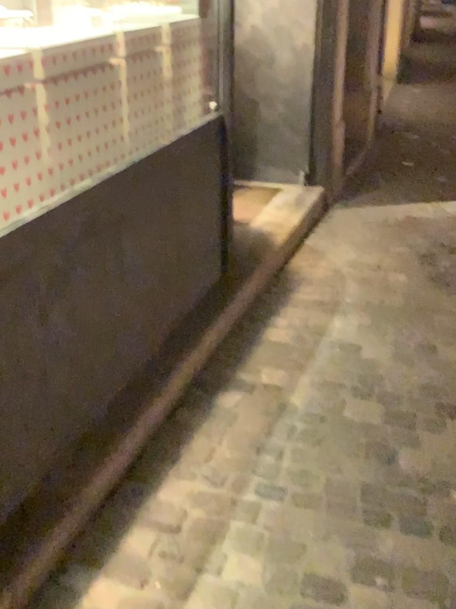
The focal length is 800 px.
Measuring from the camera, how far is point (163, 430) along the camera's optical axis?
98.2 inches

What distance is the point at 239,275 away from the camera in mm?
3543

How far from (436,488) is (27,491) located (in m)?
1.11

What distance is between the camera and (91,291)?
2.29 metres

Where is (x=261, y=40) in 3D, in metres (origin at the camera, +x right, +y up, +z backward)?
(0.19, 1.50, -4.49)

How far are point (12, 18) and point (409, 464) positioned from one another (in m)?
1.82

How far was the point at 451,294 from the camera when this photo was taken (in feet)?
11.9

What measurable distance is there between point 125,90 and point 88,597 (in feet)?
5.51

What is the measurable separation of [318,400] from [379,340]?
22.2 inches

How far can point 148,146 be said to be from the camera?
298 cm

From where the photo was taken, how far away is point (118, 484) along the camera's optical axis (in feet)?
7.28

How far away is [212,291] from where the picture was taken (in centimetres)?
332

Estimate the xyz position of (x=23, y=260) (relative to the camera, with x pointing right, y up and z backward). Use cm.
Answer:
(-49, 10, -191)

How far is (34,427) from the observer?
82.1 inches

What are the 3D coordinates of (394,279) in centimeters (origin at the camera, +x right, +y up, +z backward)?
(77, 12, -376)

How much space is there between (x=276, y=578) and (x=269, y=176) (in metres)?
3.15

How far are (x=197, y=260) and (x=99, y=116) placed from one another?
762 mm

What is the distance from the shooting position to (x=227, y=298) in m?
3.35
